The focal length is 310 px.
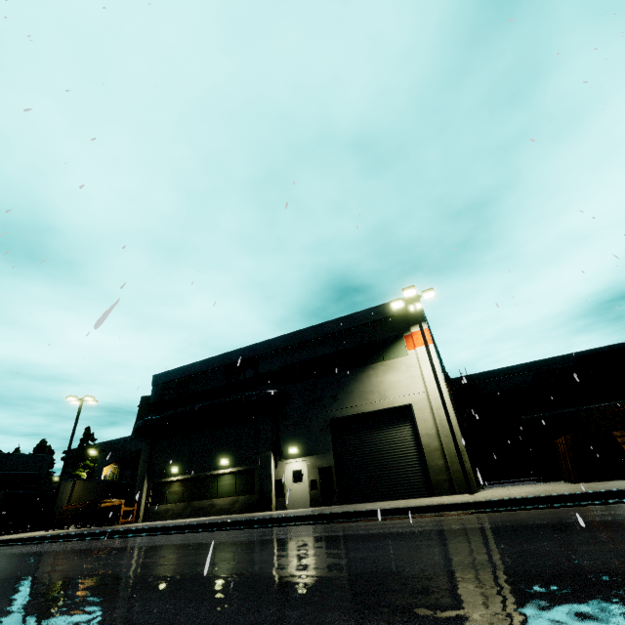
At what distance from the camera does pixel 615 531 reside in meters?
4.81

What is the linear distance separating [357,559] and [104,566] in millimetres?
5669

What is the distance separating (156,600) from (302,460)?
1596 cm

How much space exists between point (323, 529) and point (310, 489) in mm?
9607

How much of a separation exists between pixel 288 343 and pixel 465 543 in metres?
17.9

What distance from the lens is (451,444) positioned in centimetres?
1552

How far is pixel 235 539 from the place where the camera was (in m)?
8.93

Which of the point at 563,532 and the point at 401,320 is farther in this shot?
the point at 401,320

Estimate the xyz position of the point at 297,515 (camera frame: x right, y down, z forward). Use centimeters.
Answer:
(-56, 750, 1156)

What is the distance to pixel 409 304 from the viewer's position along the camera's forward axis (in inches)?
729

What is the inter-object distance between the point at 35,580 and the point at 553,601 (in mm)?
8391

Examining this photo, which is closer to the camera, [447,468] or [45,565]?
[45,565]

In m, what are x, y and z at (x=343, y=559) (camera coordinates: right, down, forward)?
(0.49, 3.89, 4.93)

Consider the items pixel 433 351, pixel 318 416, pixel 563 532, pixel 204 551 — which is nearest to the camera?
pixel 563 532

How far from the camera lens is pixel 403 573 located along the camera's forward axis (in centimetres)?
378

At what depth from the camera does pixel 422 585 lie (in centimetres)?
328

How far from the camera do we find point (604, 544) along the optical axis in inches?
163

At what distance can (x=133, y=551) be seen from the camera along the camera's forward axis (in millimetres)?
8758

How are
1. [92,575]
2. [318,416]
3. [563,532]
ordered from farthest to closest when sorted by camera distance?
[318,416] > [92,575] > [563,532]

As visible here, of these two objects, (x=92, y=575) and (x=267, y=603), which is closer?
(x=267, y=603)

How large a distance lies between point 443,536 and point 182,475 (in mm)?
21209

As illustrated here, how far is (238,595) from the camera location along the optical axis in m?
3.63

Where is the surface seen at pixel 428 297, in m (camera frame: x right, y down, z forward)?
(6.60, -0.86, 17.81)
